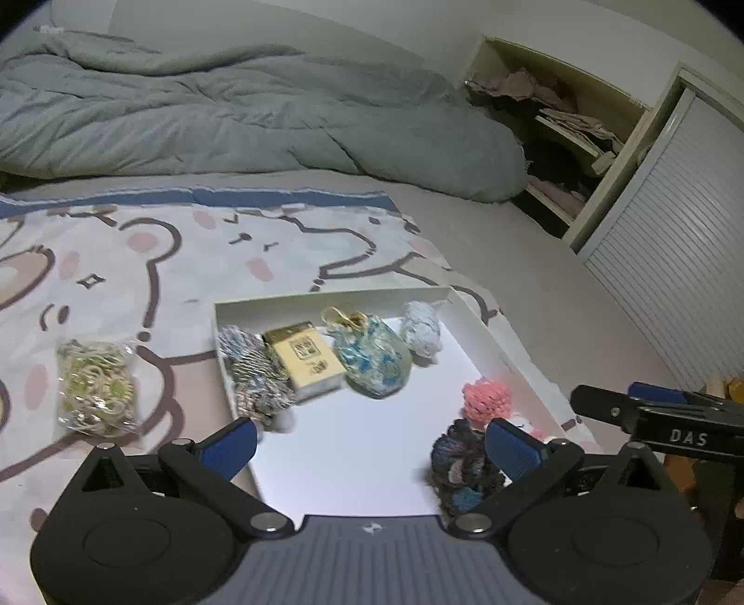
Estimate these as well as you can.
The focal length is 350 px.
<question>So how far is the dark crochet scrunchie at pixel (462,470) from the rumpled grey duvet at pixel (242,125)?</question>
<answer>0.726 m</answer>
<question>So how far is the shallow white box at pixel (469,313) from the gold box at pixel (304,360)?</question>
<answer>0.238 m</answer>
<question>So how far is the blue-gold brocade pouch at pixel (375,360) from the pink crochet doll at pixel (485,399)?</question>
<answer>0.125 m</answer>
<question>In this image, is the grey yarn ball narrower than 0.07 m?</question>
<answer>yes</answer>
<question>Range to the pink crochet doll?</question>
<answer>0.350 m</answer>
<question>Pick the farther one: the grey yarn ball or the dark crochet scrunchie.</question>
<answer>the grey yarn ball</answer>
